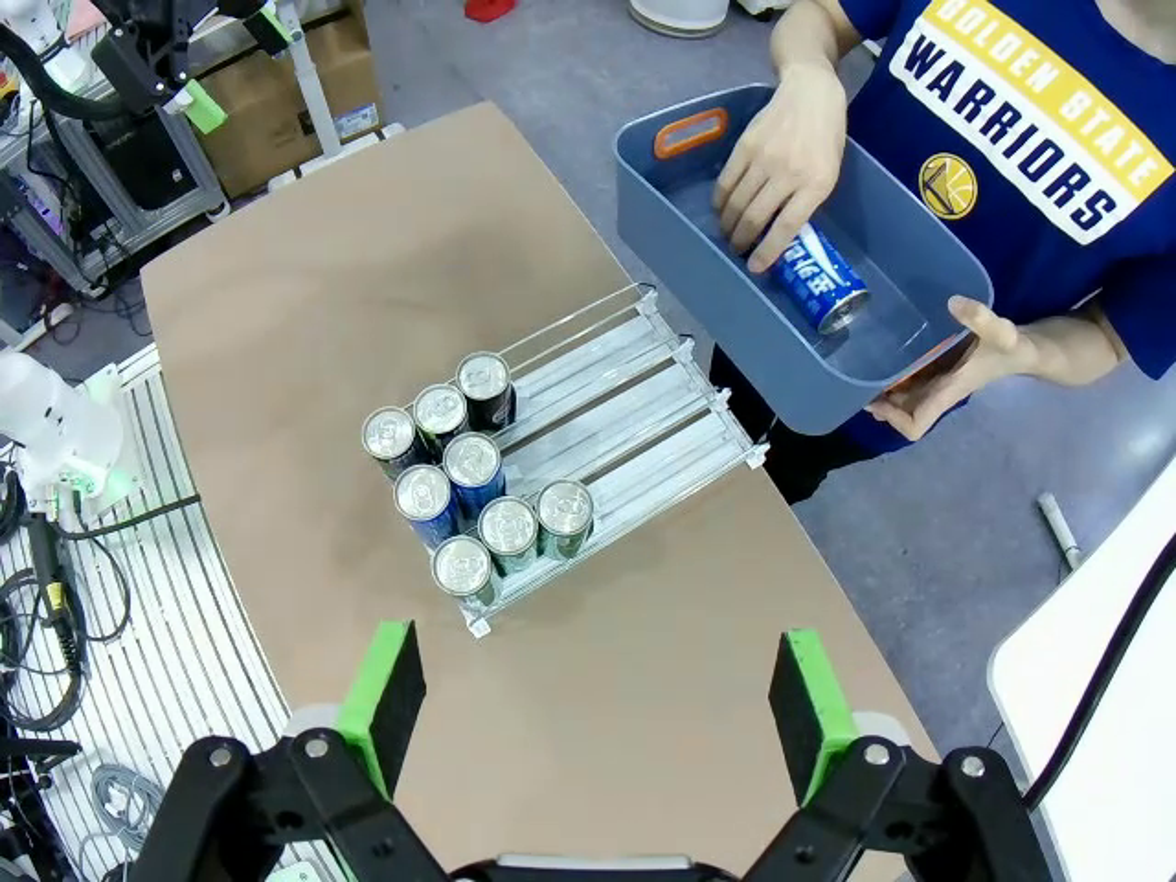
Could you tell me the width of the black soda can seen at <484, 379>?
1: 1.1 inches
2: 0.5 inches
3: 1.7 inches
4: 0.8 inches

3: 1.7 inches

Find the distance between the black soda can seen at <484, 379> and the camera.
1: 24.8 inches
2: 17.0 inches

1: 24.8 inches

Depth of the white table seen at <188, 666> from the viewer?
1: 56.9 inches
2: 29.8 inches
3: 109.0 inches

2: 29.8 inches

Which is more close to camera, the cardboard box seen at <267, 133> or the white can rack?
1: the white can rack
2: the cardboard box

1: the white can rack

